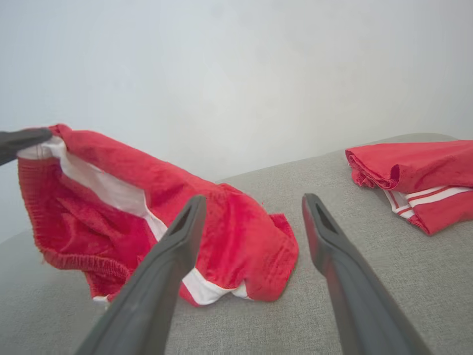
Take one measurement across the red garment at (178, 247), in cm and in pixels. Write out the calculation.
Real size ≈ 24.6 cm
Endpoints: (20, 185), (283, 289)
Apparent size = √((283 - 20)² + (289 - 185)²) = 283 px
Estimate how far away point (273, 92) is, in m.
0.587
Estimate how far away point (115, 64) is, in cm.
56.1
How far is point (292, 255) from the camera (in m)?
0.251
